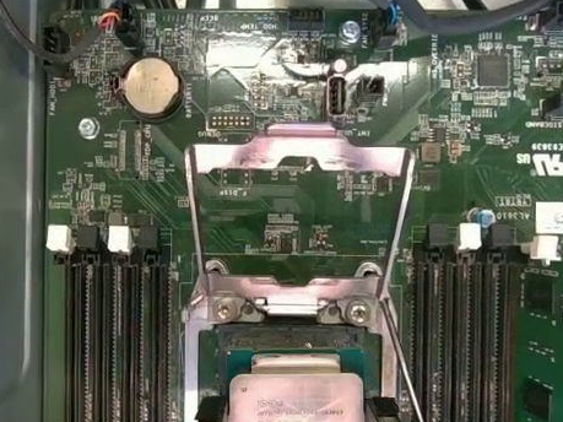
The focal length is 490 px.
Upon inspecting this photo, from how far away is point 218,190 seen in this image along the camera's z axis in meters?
0.176

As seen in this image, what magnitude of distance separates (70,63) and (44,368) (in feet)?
0.367

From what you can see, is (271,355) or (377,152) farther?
(271,355)

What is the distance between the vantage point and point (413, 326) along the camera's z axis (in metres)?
0.173

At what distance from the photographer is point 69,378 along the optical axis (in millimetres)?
171

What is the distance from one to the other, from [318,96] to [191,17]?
2.14 inches

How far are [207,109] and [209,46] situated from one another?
2.3 cm

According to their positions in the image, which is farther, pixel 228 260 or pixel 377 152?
pixel 228 260

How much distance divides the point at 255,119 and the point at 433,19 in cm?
6.8

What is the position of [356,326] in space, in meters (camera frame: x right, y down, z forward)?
(0.026, 0.040, 0.169)

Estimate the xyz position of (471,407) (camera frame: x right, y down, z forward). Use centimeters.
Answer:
(6.7, 6.9, 17.0)

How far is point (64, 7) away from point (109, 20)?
4.3 cm

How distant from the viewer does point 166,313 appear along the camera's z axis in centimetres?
17.2

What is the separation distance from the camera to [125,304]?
0.172 meters

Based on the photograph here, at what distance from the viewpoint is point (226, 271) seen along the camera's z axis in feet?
0.570

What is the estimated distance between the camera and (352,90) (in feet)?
0.580

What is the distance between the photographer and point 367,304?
0.169 meters

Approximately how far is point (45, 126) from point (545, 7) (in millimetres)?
184

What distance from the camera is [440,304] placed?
0.172m

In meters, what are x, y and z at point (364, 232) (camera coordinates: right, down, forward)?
(0.030, 0.008, 0.175)
